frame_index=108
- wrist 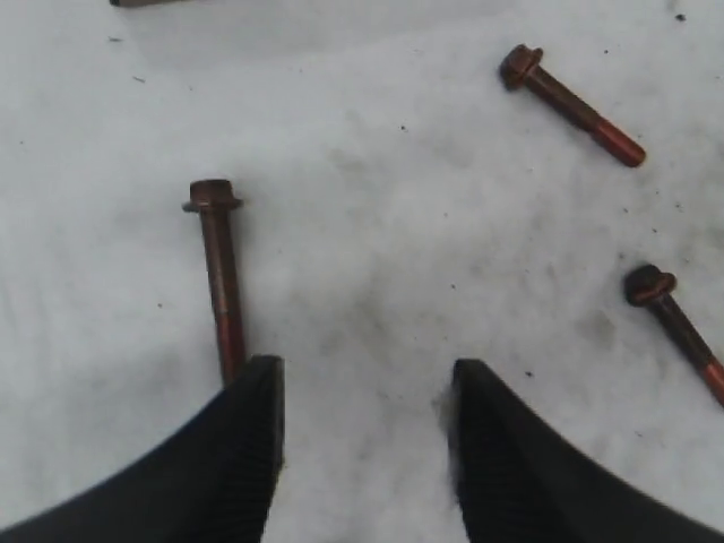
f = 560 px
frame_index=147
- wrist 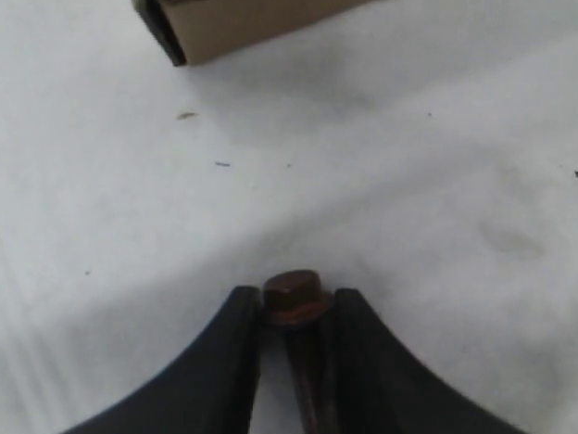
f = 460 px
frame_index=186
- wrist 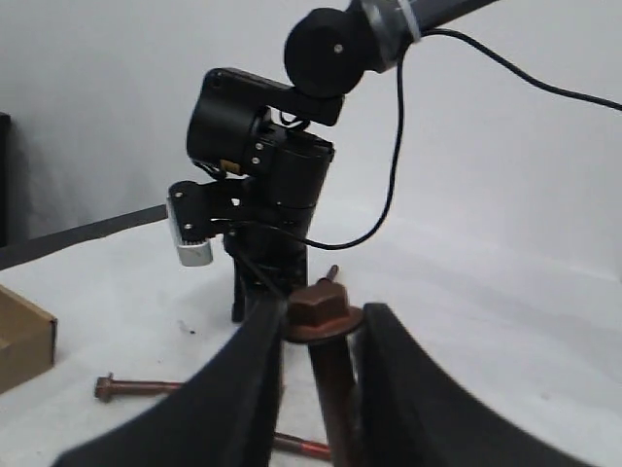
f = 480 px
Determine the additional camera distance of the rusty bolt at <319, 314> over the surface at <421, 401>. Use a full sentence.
From the camera, the rusty bolt at <319, 314> is more distant than the surface at <421, 401> by 0.032 m.
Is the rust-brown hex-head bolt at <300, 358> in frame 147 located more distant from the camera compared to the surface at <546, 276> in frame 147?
No
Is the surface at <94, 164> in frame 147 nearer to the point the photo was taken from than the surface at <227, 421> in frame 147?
No
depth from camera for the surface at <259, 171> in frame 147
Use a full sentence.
The surface at <259, 171> in frame 147 has a depth from the camera of 0.128 m.
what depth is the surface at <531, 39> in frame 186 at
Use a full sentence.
In camera coordinates, the surface at <531, 39> in frame 186 has a depth of 0.609 m.
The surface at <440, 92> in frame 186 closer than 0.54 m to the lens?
No
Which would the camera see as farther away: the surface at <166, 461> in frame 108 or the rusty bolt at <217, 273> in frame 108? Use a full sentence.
Checking the surface at <166, 461> in frame 108 against the rusty bolt at <217, 273> in frame 108, the farther from the camera turns out to be the rusty bolt at <217, 273> in frame 108.
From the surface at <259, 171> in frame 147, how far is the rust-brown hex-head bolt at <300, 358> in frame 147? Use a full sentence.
The surface at <259, 171> in frame 147 and the rust-brown hex-head bolt at <300, 358> in frame 147 are 0.051 m apart.
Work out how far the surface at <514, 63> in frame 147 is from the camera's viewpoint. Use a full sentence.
Looking through the camera, the surface at <514, 63> in frame 147 is about 0.132 m away.
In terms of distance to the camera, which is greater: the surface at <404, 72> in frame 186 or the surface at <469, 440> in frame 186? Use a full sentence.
Given the surface at <404, 72> in frame 186 and the surface at <469, 440> in frame 186, the farther one from the lens is the surface at <404, 72> in frame 186.
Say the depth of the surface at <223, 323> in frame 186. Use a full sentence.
The distance between the camera and the surface at <223, 323> in frame 186 comes out to 0.449 m.
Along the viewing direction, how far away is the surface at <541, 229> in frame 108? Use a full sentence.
Along the camera's viewing axis, the surface at <541, 229> in frame 108 is 0.227 m out.
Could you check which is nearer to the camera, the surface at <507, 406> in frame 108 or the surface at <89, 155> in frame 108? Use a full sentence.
Between the surface at <507, 406> in frame 108 and the surface at <89, 155> in frame 108, the lens is nearest to the surface at <507, 406> in frame 108.
